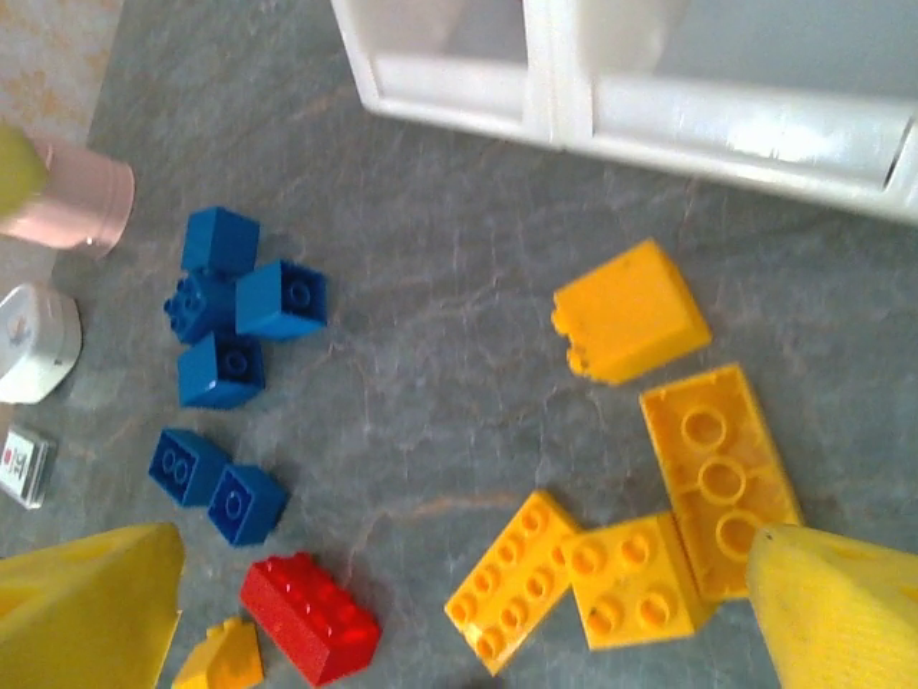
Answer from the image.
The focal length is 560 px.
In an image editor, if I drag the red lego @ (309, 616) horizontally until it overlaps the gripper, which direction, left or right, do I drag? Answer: right
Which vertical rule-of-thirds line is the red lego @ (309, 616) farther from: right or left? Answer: right
